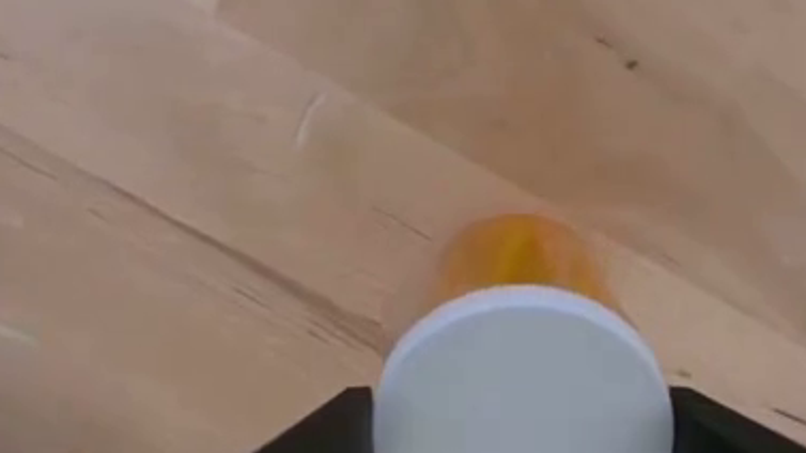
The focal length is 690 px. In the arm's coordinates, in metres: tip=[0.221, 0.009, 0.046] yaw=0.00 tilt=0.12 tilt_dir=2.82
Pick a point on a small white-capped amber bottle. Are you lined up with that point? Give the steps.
Small white-capped amber bottle: at (524, 415)
Going straight down, the gripper lands at: (528, 413)
Offset right in the picture ≈ -0.001 m
Offset up in the picture ≈ 0.005 m
Picture right, in the arm's axes = (cos(yaw), sin(yaw)) = (cos(0.00), sin(0.00)) = (1.000, 0.000)
Picture up, in the arm's axes = (-sin(yaw), cos(yaw)) = (0.000, 1.000)
Move = offset right × picture right + offset up × picture up = -0.001 × (1.000, 0.000) + 0.005 × (0.000, 1.000) = (-0.001, 0.005) m
New position = tip + move = (0.221, 0.009) + (-0.001, 0.005) = (0.220, 0.014) m
Length of the move = √((-0.001)² + 0.005²) = 0.005 m
Lined up (within 0.02 m)? 0.005 < 0.02, so yes
